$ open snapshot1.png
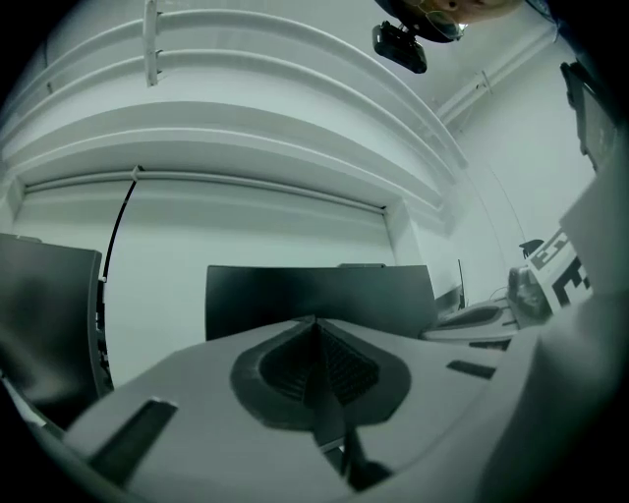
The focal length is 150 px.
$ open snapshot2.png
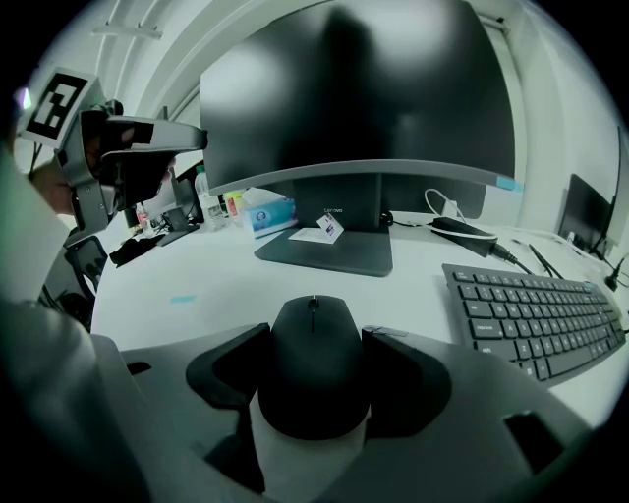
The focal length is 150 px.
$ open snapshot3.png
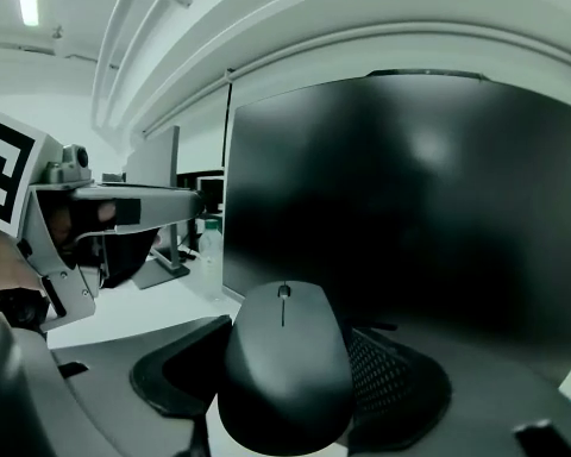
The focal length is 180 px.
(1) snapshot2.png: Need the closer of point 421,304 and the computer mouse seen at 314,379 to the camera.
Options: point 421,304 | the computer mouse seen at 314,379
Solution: the computer mouse seen at 314,379
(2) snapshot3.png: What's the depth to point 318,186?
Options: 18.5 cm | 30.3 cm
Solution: 18.5 cm
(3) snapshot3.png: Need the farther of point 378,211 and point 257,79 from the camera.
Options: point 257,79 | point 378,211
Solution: point 257,79
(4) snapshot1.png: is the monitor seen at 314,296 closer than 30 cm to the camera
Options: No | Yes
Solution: Yes
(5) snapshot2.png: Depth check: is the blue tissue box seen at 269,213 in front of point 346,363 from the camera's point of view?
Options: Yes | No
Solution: No
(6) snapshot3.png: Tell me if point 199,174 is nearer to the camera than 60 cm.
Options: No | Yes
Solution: No
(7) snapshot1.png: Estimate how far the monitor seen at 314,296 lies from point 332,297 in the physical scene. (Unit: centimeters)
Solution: 3.0 cm
